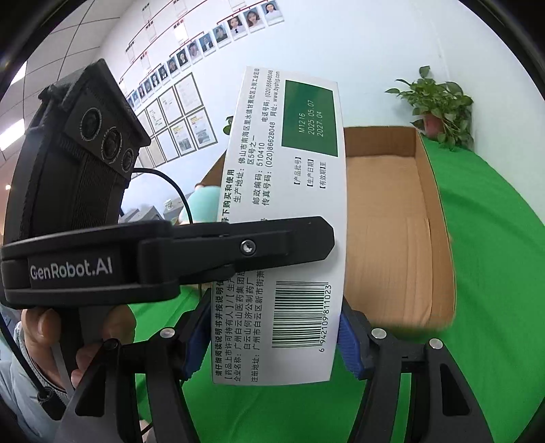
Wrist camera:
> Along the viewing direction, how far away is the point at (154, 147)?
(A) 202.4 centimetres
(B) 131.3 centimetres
A
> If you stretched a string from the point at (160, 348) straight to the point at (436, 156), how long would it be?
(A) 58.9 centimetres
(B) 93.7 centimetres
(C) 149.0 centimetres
B
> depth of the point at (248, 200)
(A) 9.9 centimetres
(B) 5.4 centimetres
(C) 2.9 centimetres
A
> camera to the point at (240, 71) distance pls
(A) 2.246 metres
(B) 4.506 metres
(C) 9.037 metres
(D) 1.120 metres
D
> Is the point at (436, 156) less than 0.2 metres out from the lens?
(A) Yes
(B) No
B
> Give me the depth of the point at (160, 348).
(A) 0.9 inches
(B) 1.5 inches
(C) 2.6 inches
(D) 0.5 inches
C
